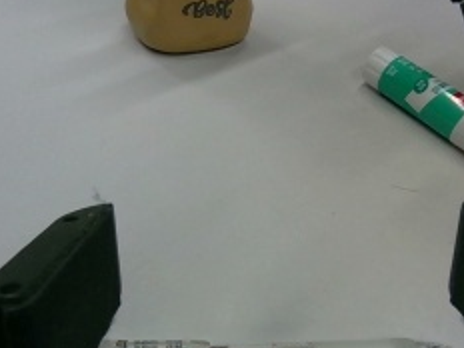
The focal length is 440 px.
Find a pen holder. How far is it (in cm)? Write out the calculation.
Location: (189, 1)
Edges: (127, 5), (251, 5)
Size in the image = 251 - 127 = 124 px
Real size: about 7.9 cm
Depth = focal length * real size / size in the image = 440 * 7.9 / 124 = 28.0 cm
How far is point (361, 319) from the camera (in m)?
0.173
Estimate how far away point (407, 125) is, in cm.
26.6
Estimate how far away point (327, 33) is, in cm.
33.4
